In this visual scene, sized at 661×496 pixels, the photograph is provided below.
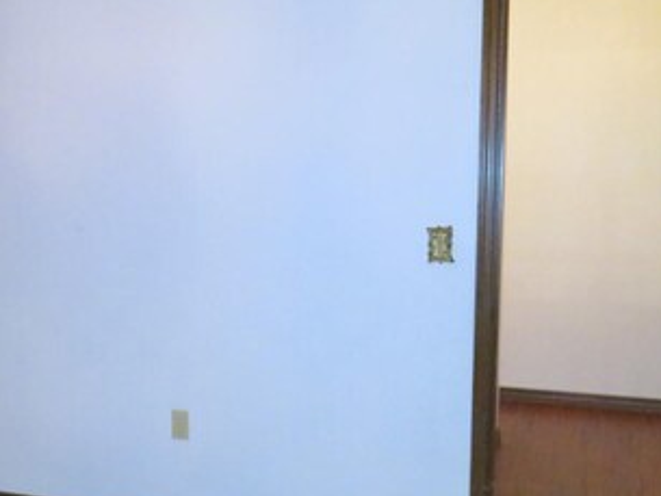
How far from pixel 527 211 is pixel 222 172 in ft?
9.11

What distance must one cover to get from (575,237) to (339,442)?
273 cm

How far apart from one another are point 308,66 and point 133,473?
166 centimetres

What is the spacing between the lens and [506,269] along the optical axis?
5.63m

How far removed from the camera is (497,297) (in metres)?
3.12

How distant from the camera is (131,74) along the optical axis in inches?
130

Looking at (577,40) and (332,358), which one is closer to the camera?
(332,358)

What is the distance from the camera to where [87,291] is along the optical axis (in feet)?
11.2

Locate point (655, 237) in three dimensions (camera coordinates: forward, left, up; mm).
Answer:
(5362, -1776, 56)

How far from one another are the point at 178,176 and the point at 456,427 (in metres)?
1.31

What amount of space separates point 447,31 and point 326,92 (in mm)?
434

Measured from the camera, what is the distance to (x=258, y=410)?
3.31 m

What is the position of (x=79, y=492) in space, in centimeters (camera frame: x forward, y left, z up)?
(350, 99, -97)

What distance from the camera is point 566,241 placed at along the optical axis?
18.1ft

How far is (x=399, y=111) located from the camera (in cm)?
309

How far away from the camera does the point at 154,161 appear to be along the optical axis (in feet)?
10.8

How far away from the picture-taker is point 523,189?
5.57m

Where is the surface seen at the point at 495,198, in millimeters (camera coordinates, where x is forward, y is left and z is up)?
(3036, -518, 158)

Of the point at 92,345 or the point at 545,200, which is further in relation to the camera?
the point at 545,200

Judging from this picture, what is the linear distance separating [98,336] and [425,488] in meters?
1.33

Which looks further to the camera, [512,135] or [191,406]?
[512,135]
